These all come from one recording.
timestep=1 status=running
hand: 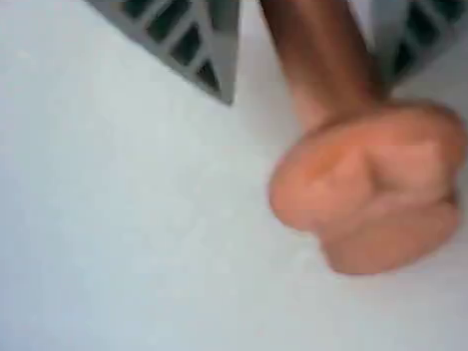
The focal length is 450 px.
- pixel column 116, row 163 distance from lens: 11.9 centimeters
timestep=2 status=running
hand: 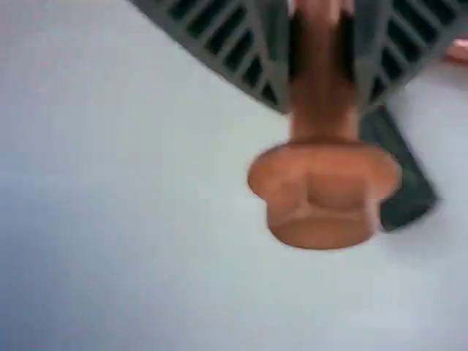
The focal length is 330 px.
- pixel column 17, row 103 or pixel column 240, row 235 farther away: Pixel column 240, row 235
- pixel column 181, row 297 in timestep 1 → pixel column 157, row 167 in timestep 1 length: 4.1 centimeters
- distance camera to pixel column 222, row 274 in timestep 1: 13.3 centimeters
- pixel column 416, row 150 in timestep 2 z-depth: 20.9 centimeters
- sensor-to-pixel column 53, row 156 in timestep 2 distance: 19.2 centimeters
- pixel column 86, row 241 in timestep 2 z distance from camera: 20.9 centimeters
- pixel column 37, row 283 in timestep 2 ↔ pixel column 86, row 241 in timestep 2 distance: 4.4 centimeters
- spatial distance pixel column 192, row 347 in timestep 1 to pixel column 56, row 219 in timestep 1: 5.8 centimeters
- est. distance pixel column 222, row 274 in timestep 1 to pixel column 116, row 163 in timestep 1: 4.4 centimeters
